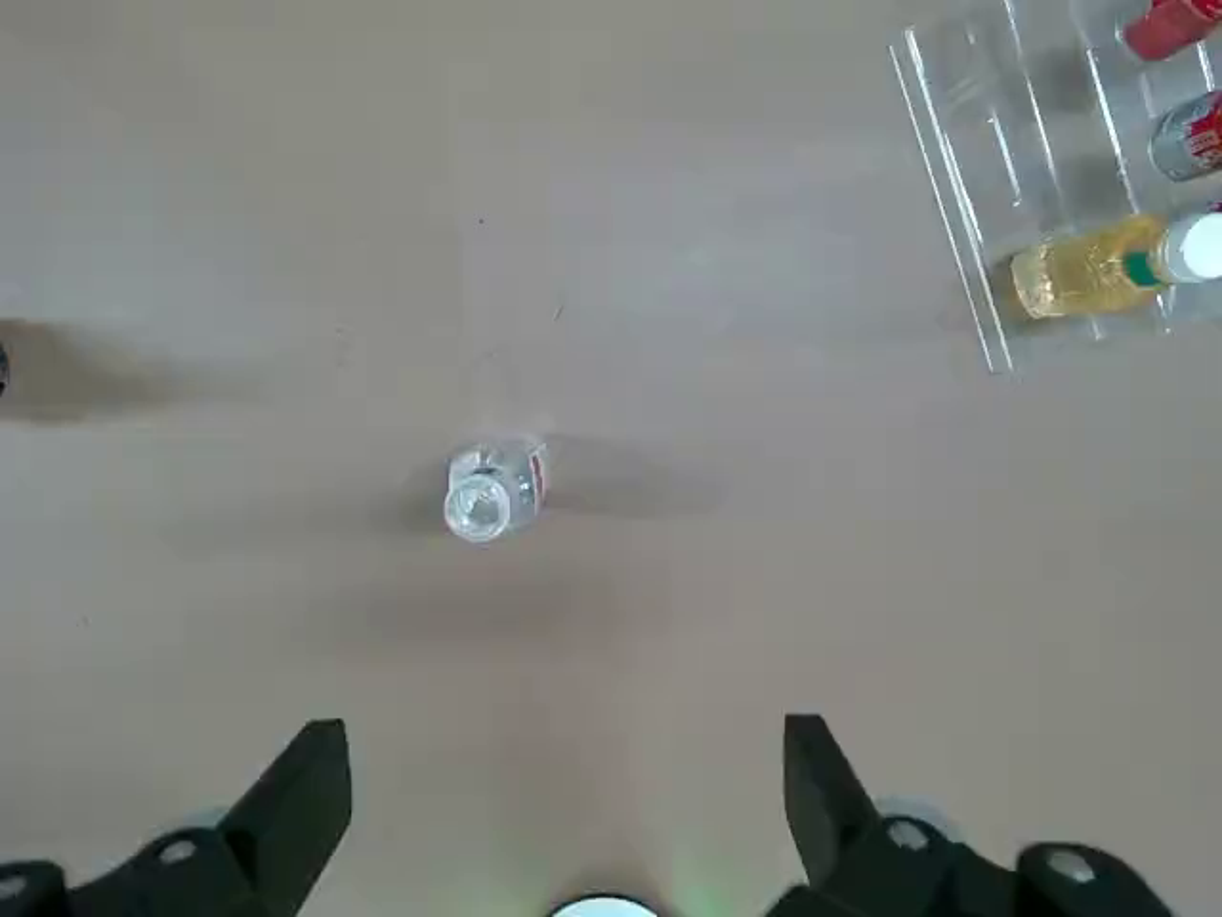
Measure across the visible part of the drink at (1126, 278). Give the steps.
Real size: about 6.0 cm
Edge pixels: (1111, 227), (1135, 307)
Size in the image = sqrt((1135 - 1111)^2 + (307 - 227)^2) = 84 px
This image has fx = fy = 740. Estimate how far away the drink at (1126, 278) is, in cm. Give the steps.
Distance = focal length * real size / size in the image = 740 * 6.0 / 84 = 52.9 cm
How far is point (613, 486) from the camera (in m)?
0.659
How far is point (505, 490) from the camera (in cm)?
47.7
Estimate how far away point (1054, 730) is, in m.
0.685
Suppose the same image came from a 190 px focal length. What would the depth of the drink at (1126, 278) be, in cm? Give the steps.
Distance = focal length * real size / size in the image = 190 * 6.0 / 84 = 13.6 cm
